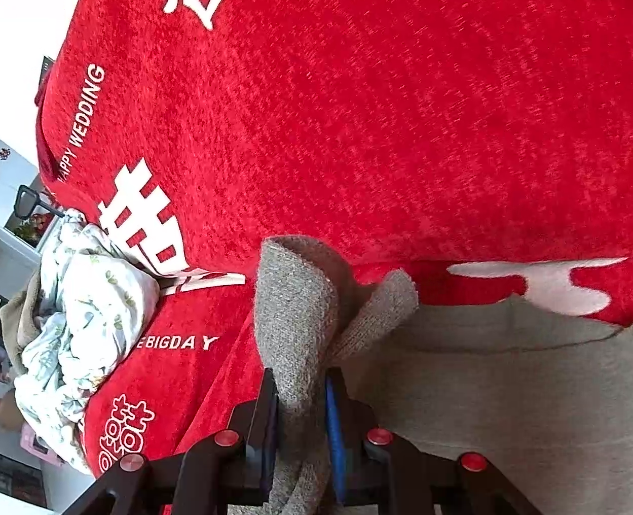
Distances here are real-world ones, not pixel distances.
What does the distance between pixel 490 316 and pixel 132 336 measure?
0.610m

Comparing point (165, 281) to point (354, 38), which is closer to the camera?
point (354, 38)

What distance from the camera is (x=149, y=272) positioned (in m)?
0.597

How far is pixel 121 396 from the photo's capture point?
45.9 centimetres

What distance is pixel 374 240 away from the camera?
0.246 metres

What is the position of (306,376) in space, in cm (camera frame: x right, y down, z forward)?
(-0.3, 4.1, 10.3)

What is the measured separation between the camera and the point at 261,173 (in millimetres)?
252

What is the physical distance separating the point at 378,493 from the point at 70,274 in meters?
0.734

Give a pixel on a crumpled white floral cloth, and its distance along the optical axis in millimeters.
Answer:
(80, 324), 543 millimeters

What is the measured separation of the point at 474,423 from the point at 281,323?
15.3 centimetres

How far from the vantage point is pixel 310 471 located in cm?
10.0

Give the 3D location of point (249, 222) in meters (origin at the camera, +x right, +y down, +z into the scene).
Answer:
(-0.064, -0.034, 0.298)

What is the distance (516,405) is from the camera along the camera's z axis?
154 millimetres

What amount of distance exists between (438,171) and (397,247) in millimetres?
82

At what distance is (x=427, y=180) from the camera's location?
0.620 ft

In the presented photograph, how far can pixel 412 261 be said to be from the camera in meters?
0.276

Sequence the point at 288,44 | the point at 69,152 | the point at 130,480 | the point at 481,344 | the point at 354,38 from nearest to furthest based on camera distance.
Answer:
the point at 130,480 < the point at 354,38 < the point at 288,44 < the point at 481,344 < the point at 69,152

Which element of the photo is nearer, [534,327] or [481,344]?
[534,327]
